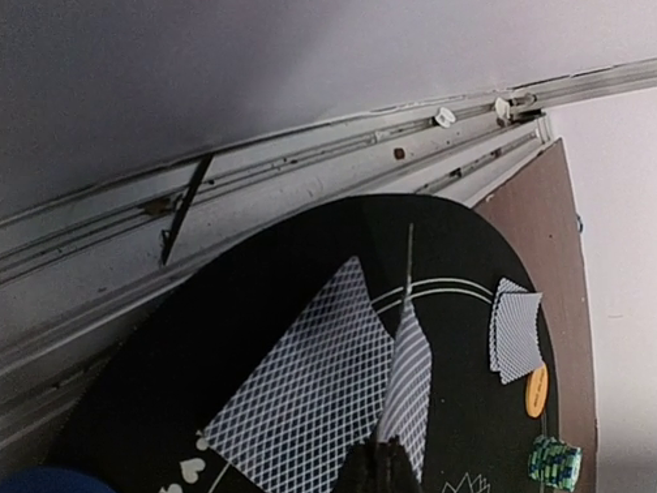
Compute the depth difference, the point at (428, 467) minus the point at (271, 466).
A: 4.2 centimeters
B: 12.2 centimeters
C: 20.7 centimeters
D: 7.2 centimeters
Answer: D
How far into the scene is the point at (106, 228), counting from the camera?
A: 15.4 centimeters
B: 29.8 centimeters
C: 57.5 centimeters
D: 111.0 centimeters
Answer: A
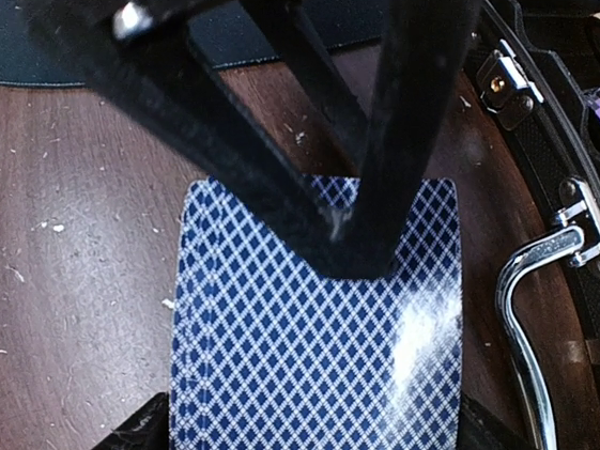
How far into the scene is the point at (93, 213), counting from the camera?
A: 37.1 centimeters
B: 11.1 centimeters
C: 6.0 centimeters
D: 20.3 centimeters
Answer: B
